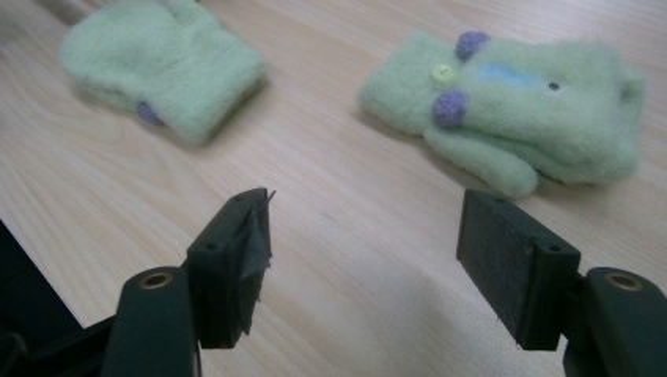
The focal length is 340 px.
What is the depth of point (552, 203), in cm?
13.8
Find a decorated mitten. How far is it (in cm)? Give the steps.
Location: (521, 109)
Endpoints: (360, 102), (636, 127)
Span in the image = √((636 - 360)² + (127 - 102)²) = 277 px
Real span ≈ 11.9 cm
Depth = focal length · real span / span in the image = 340 · 11.9 / 277 = 14.6 cm
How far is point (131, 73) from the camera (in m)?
0.177
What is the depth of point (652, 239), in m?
0.126
